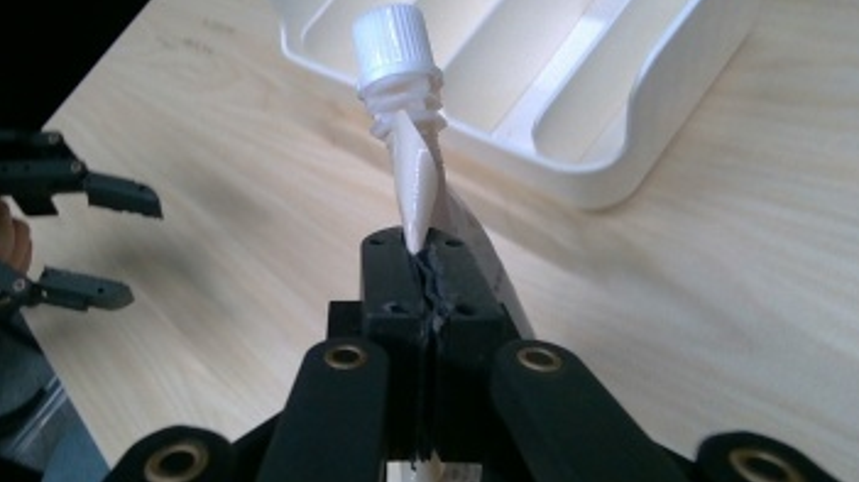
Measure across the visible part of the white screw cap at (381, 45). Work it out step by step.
Actual span ≈ 1.4 cm
Edge pixels: (356, 51), (428, 37)
Apparent span = √((428 - 356)² + (51 - 37)²) = 73 px
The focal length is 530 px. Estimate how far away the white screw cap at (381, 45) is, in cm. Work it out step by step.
Distance = focal length × actual span / apparent span = 530 × 1.4 / 73 = 10.2 cm
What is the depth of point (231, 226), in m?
0.355
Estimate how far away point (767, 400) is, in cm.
19.0
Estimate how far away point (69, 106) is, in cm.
53.4
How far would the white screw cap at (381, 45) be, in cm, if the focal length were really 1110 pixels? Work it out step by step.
Distance = focal length × actual span / apparent span = 1110 × 1.4 / 73 = 21.3 cm
